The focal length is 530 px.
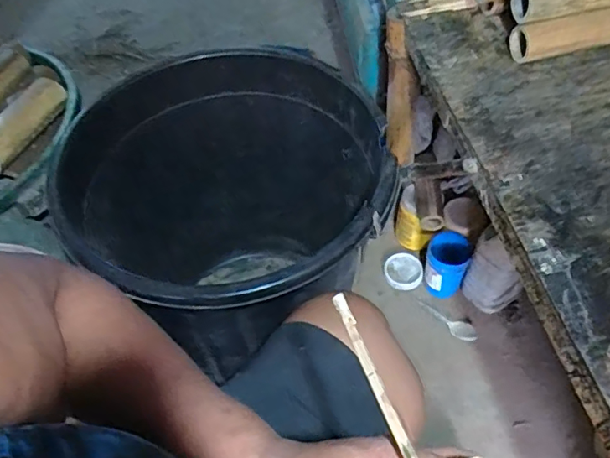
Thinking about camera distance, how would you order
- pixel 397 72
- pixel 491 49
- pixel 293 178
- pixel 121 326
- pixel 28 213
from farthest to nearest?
pixel 293 178, pixel 397 72, pixel 491 49, pixel 28 213, pixel 121 326

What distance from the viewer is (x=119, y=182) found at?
91.3 cm

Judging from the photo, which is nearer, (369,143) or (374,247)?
(369,143)

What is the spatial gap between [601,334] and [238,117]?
2.241 feet

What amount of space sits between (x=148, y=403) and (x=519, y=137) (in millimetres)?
601

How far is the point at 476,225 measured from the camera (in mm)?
1121

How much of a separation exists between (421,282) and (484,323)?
16.0 centimetres

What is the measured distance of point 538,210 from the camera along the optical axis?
648 millimetres

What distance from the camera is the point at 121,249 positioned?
0.93 m

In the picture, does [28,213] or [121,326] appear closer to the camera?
[121,326]

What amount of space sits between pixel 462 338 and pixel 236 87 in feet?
2.27

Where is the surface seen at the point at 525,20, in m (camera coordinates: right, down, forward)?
(0.320, -0.302, 0.768)

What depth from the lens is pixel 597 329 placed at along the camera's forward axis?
55.3cm

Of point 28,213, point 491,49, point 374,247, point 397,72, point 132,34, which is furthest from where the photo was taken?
point 132,34

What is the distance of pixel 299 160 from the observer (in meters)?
1.10

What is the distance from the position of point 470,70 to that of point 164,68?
49.3 centimetres

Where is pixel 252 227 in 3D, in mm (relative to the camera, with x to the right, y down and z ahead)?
(-122, -3, 1224)

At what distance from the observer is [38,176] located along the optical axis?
75.0 centimetres

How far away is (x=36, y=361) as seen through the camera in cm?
29.7

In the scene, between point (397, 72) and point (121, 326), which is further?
point (397, 72)

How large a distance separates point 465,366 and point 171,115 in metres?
0.77

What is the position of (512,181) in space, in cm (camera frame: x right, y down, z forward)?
(26.3, -6.0, 67.2)

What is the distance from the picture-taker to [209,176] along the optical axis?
109.1cm
